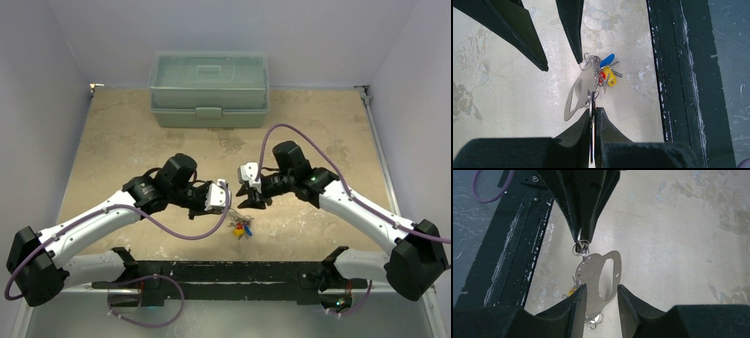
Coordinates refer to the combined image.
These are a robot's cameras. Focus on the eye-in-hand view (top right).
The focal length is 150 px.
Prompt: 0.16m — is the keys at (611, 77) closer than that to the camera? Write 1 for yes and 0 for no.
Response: 0

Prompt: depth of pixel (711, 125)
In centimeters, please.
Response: Maybe 26.6cm.

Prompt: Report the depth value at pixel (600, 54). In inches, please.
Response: About 11.9in.

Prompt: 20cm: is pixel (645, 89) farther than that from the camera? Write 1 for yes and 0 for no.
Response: 1

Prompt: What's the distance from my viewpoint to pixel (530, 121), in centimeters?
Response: It's 30.0cm away.

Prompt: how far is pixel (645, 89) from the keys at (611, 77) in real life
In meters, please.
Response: Roughly 0.070m in a straight line.

